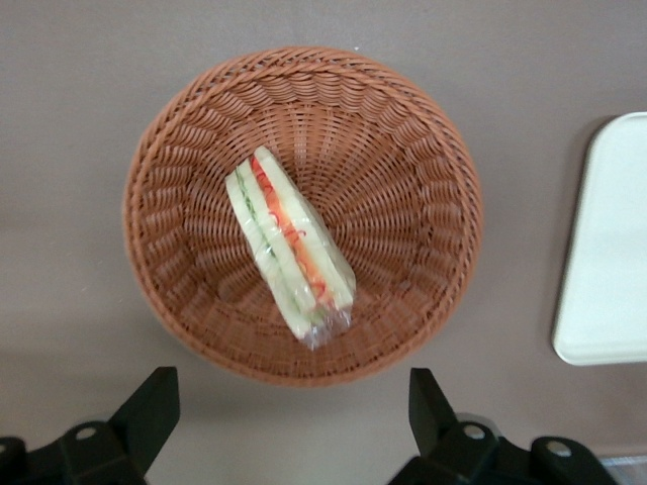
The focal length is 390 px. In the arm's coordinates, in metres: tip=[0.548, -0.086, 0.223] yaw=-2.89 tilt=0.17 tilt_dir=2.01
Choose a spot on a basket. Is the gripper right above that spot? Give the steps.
Basket: at (404, 172)
Where the gripper would land: (302, 269)
Gap right in the image ≈ 0.091 m
Gap up in the image ≈ 0.053 m
Image right, in the arm's axes = (cos(yaw), sin(yaw)) = (cos(-2.89), sin(-2.89)) = (-0.969, -0.249)
Image up, in the arm's axes = (-sin(yaw), cos(yaw)) = (0.249, -0.969)
Move = gap right × image right + gap up × image up = 0.091 × (-0.969, -0.249) + 0.053 × (0.249, -0.969) = (-0.075, -0.074) m
Goal = tip + move = (0.548, -0.086) + (-0.075, -0.074) = (0.473, -0.160) m
Distance to move = √((-0.075)² + (-0.074)²) = 0.105 m
Lined up (within 0.02 m)? 0.105 ≥ 0.02, so no
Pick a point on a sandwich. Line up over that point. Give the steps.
Sandwich: at (288, 243)
Where the gripper would land: (302, 269)
Gap right in the image ≈ -0.010 m
Gap up in the image ≈ 0.015 m
Image right, in the arm's axes = (cos(yaw), sin(yaw)) = (cos(-2.89), sin(-2.89)) = (-0.969, -0.249)
Image up, in the arm's axes = (-sin(yaw), cos(yaw)) = (0.249, -0.969)
Move = gap right × image right + gap up × image up = -0.010 × (-0.969, -0.249) + 0.015 × (0.249, -0.969) = (0.013, -0.012) m
Goal = tip + move = (0.548, -0.086) + (0.013, -0.012) = (0.561, -0.098) m
Distance to move = √(0.013² + (-0.012)²) = 0.018 m
Lined up already (within 0.02 m)? 0.018 < 0.02, so yes
